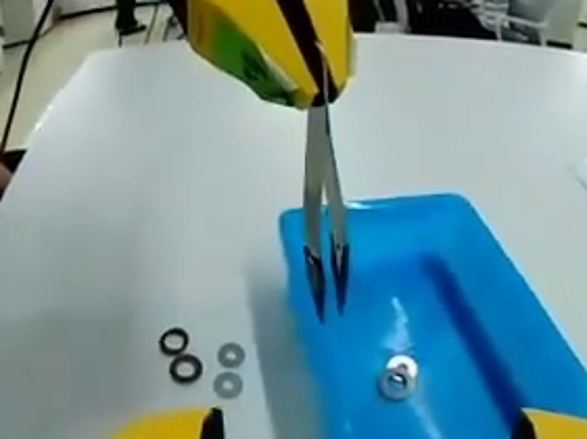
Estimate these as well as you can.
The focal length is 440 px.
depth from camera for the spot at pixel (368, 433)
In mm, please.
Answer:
about 202 mm
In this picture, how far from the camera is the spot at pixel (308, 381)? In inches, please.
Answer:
about 9.0 in
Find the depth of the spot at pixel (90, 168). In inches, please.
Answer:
about 15.4 in
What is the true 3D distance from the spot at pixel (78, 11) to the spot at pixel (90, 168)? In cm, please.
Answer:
about 440.5 cm
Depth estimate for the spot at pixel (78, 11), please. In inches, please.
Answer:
about 147.0 in
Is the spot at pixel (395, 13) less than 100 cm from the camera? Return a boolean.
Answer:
false
